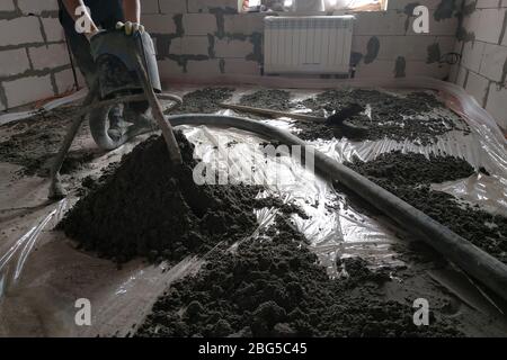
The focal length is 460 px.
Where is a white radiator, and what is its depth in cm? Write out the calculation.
Location: (308, 44)
Opposite edges: (264, 46), (350, 42)
Span in the image = √((350 - 264)² + (46 - 42)²) = 86 px
Real span ≈ 94.0 cm
Distance from the camera = focal length · real span / span in the image = 460 · 94.0 / 86 = 502.8 cm
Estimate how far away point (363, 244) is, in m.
2.285
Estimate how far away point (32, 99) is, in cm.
448.2
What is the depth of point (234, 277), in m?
2.046
